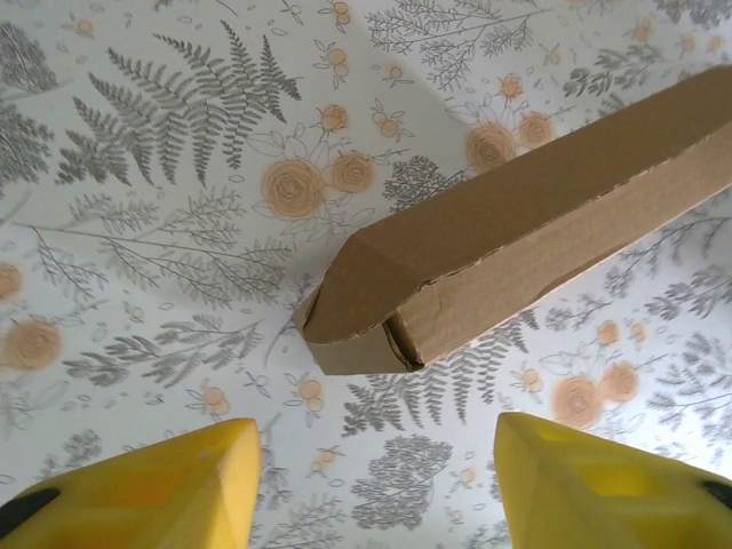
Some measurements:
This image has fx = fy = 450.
Is the point at (667, 419) further back in the scene than the point at (275, 420)? Answer in JSON.
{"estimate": true}
Give me the depth of the point at (289, 305). Give it in millimetres. Answer in JSON.
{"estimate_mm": 284}
What's the camera depth reading for the point at (342, 517)? Give it in millimetres. Answer in JSON.
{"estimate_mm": 278}
For this image, determine the depth of the point at (32, 55). Give it in millimetres. Answer in JSON.
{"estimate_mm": 264}
Tell me the distance from the camera to the point at (211, 213). Give it in millimetres. Answer in JSON.
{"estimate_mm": 278}
how far between the point at (18, 367) and the point at (211, 213)
Give it in millimetres. Answer in JSON.
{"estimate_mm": 137}
